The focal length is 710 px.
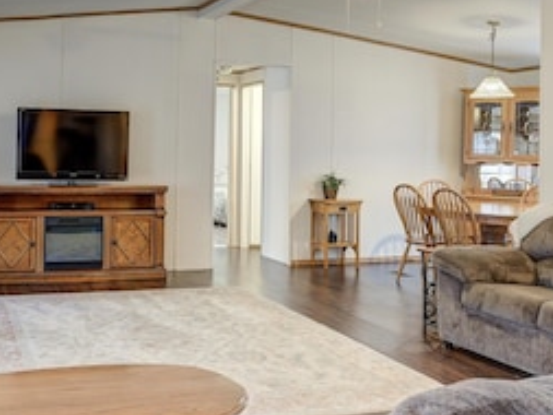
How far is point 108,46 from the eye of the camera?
6631mm

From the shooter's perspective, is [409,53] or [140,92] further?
[409,53]

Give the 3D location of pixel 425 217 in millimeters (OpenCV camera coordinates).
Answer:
(1337, 72, 6915)

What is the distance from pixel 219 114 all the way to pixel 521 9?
180 inches

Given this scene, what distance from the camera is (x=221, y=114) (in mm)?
9896

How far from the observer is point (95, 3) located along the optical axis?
608 cm

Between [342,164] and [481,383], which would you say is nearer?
[481,383]

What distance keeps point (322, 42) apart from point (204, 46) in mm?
1483

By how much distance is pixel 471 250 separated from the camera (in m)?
4.67

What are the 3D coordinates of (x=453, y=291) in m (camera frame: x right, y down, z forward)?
(1.04, 0.50, 4.58)

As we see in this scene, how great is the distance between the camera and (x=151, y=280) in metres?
6.33

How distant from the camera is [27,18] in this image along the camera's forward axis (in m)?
6.25

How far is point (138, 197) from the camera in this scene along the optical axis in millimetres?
6452

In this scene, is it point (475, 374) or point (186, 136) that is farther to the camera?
point (186, 136)

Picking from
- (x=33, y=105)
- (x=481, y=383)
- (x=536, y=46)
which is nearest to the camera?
(x=481, y=383)

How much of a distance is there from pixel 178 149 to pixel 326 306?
2.31 meters

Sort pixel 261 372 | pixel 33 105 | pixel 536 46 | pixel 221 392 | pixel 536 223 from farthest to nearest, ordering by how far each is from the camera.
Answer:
pixel 536 46
pixel 33 105
pixel 536 223
pixel 261 372
pixel 221 392

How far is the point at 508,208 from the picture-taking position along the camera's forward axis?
770cm

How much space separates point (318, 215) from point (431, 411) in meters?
7.00

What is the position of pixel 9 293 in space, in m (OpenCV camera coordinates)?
(-2.22, 0.72, 5.66)

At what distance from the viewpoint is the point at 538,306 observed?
4.02m

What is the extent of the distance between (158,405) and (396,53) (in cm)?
675

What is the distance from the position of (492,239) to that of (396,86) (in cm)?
203
